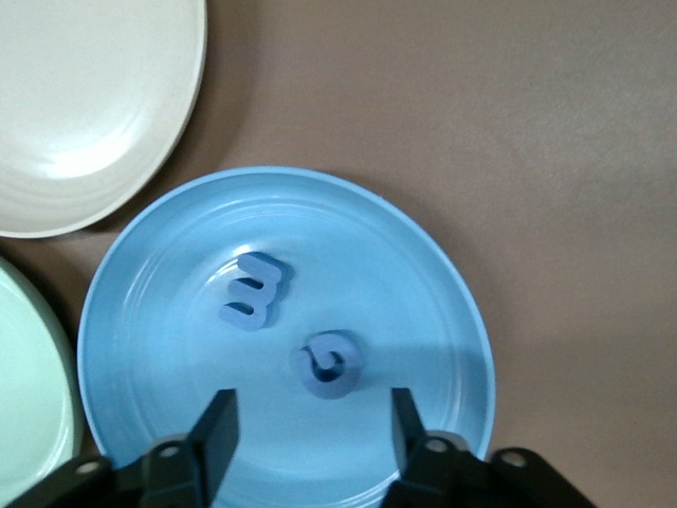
Would a person facing the camera need to reach to their right to get the pale green round plate at (40, 415)?
Answer:
yes
Sharing only one half of the picture, right or left, which half would mostly leave out the pale green round plate at (40, 415)?
Answer:
right
